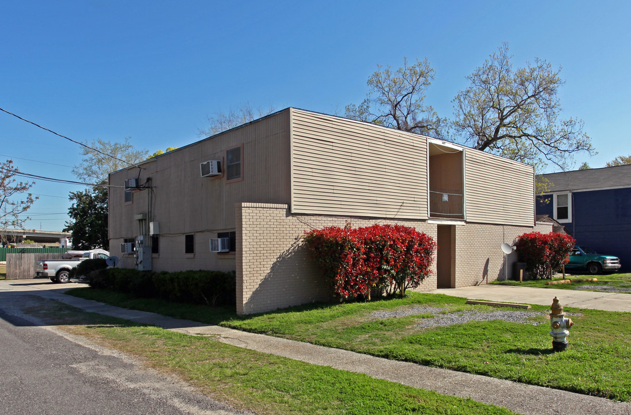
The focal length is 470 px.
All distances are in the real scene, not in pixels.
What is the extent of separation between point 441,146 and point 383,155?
369 centimetres

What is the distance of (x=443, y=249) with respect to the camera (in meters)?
18.0

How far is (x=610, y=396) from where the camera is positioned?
522 cm

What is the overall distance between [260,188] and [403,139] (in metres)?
5.46

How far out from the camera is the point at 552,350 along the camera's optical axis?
7.08m

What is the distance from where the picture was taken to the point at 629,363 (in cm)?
630

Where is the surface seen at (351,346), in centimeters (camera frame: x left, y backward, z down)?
(-62, -814, 241)

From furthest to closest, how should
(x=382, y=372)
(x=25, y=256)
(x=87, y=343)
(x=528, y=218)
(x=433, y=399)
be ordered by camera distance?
(x=25, y=256)
(x=528, y=218)
(x=87, y=343)
(x=382, y=372)
(x=433, y=399)

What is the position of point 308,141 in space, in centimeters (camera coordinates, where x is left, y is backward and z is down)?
(20, -1264, -178)

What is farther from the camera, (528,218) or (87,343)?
(528,218)

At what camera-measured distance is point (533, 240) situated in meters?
20.8

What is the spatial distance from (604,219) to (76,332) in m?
29.7

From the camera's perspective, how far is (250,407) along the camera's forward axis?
516cm

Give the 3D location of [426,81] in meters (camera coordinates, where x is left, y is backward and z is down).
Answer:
(-8.27, -35.03, -9.41)

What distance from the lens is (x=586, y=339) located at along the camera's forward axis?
25.5 feet

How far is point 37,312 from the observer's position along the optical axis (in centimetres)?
1313

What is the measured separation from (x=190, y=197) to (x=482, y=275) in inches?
465

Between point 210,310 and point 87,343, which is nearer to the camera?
point 87,343

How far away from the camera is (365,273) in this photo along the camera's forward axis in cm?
1220

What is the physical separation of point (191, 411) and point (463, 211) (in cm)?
1477

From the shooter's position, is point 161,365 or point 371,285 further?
point 371,285

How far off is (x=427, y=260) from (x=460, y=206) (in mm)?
5070

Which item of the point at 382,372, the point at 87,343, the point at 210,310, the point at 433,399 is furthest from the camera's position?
the point at 210,310
